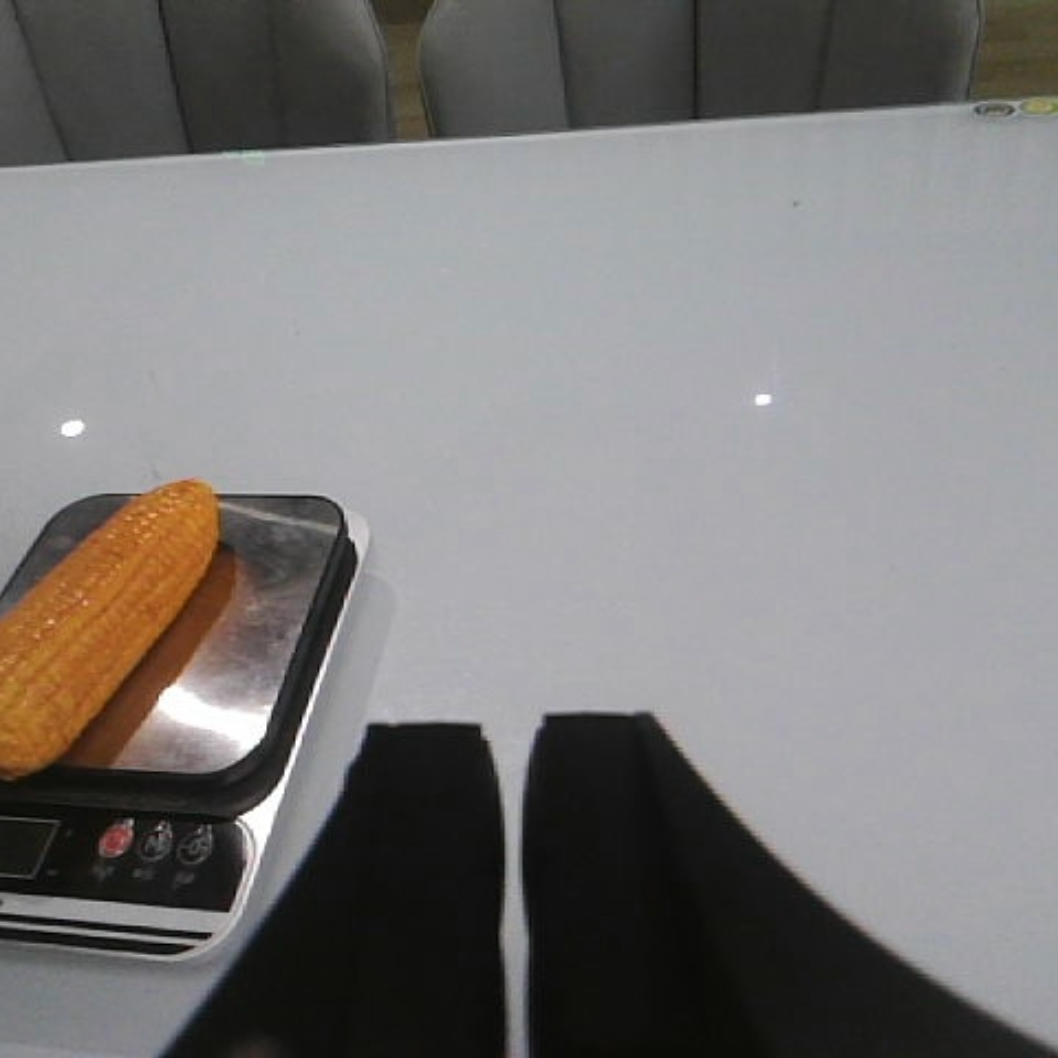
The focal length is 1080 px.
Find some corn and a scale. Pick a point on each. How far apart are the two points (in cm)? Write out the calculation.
Corn: pixel (40, 673), depth: about 36.2 cm
Scale: pixel (124, 849), depth: about 36.5 cm
Difference in the image plane: about 6.5 cm
Depth difference = 36.5 - 36.2 = 0.3 cm
Straight-line distance = sqrt(difference in the image plane^2 + depth difference^2) = sqrt(6.5^2 + 0.3^2) = 6.5 cm
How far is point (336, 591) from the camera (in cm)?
43.5
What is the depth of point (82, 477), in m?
0.569
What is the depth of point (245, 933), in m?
0.366
